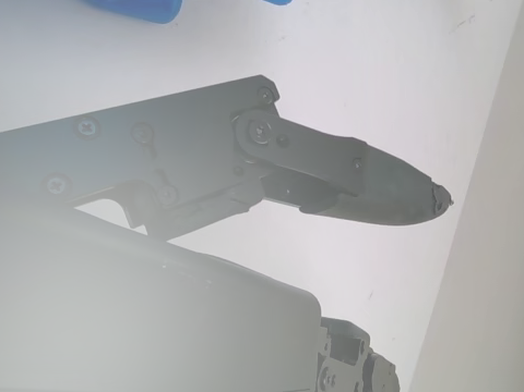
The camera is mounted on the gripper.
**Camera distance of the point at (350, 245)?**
35.3 cm

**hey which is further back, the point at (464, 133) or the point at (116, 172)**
The point at (464, 133)

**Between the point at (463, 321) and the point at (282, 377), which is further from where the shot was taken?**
The point at (463, 321)

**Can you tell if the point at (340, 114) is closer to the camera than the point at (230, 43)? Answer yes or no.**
No

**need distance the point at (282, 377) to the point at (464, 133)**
56.8 cm

